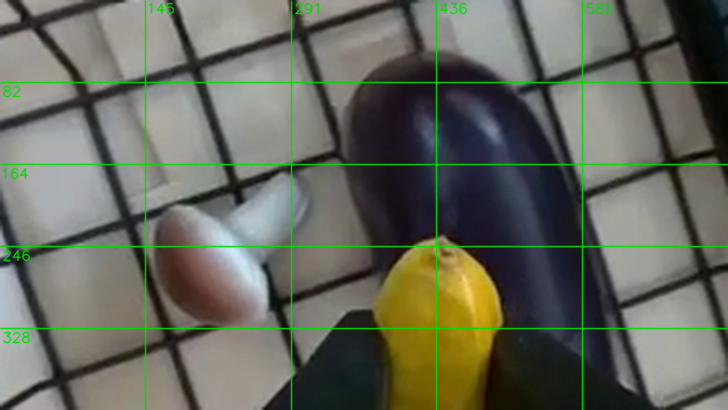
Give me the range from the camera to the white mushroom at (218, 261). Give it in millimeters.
168
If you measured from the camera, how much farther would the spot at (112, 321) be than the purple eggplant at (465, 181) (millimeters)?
27
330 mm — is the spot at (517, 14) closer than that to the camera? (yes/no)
Yes
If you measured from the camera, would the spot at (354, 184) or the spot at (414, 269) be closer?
spot at (414, 269)
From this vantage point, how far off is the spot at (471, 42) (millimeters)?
199
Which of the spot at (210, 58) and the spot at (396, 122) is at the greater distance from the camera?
spot at (210, 58)
